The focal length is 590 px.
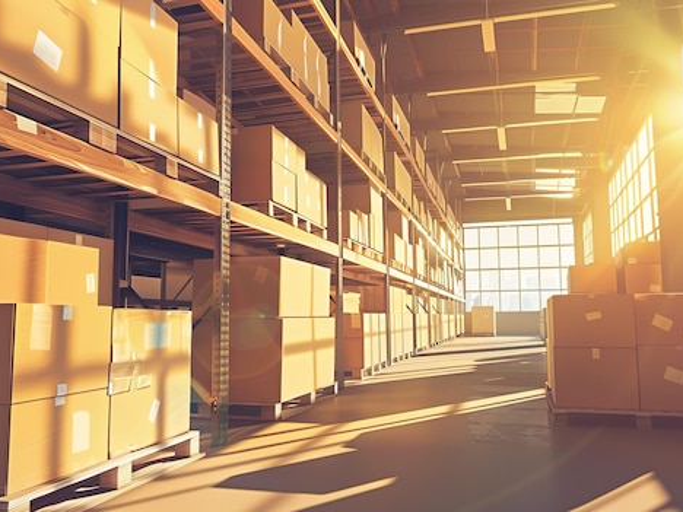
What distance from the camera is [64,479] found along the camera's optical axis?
271cm

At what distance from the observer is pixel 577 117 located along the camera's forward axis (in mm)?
16198

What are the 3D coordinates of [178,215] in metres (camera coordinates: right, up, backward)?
(-1.29, 0.32, -4.63)

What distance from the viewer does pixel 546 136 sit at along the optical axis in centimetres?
1848

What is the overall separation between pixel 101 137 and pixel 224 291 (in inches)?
65.0

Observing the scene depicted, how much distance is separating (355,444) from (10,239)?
2.69 meters

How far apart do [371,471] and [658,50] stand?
956 centimetres

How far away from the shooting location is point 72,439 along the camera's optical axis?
2798mm

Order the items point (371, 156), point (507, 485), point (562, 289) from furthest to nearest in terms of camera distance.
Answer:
1. point (562, 289)
2. point (371, 156)
3. point (507, 485)

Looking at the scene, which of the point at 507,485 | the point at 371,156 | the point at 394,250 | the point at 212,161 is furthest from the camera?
the point at 394,250

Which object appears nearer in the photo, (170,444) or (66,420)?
(66,420)

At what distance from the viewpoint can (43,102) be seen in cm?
270

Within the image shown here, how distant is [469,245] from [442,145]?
13165 mm

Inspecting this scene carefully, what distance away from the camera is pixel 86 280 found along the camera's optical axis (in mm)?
3316

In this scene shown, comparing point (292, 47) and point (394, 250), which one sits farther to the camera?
point (394, 250)

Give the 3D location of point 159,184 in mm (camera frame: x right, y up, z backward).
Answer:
(-1083, 426, -3474)

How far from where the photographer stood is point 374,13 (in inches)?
405

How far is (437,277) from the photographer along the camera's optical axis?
17608 millimetres

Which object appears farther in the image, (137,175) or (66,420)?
(137,175)

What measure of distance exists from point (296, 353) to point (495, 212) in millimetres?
24954

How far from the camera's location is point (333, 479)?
132 inches

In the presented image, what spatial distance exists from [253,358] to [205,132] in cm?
222

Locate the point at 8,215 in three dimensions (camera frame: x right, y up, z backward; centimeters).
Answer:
(-232, 28, -402)
